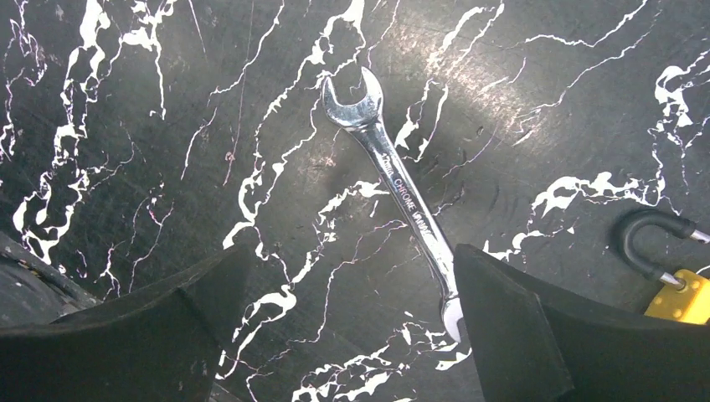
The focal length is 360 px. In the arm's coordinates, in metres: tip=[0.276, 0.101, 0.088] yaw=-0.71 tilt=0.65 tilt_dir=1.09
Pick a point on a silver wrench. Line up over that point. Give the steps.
Silver wrench: pixel (400, 191)
Going straight down, the gripper lands at: (362, 204)
Gap right in the picture ~ 0.023 m
Gap up in the picture ~ 0.010 m
Picture right, in the arm's axes = (cos(yaw), sin(yaw)) = (cos(-0.71), sin(-0.71)) = (0.758, -0.652)
Picture up, in the arm's axes = (-sin(yaw), cos(yaw)) = (0.652, 0.758)
Move = gap right * picture right + gap up * picture up = 0.023 * (0.758, -0.652) + 0.010 * (0.652, 0.758) = (0.024, -0.007) m
Target = tip + move = (0.276, 0.101) + (0.024, -0.007) = (0.300, 0.094) m
Length of the move = sqrt(0.024**2 + (-0.007)**2) = 0.025 m
Lined up already (within 0.02 m)? 0.025 >= 0.02, so no
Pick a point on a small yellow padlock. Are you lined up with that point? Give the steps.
Small yellow padlock: pixel (680, 295)
Going straight down, the gripper lands at: (362, 204)
Gap right in the picture ~ 0.172 m
Gap up in the picture ~ -0.039 m
Picture right, in the arm's axes = (cos(yaw), sin(yaw)) = (cos(-0.71), sin(-0.71)) = (0.758, -0.652)
Picture up, in the arm's axes = (-sin(yaw), cos(yaw)) = (0.652, 0.758)
Move = gap right * picture right + gap up * picture up = 0.172 * (0.758, -0.652) + (-0.039) * (0.652, 0.758) = (0.105, -0.142) m
Target = tip + move = (0.276, 0.101) + (0.105, -0.142) = (0.381, -0.041) m
Length of the move = sqrt(0.105**2 + (-0.142)**2) = 0.177 m
Lined up (within 0.02 m)? 0.177 >= 0.02, so no
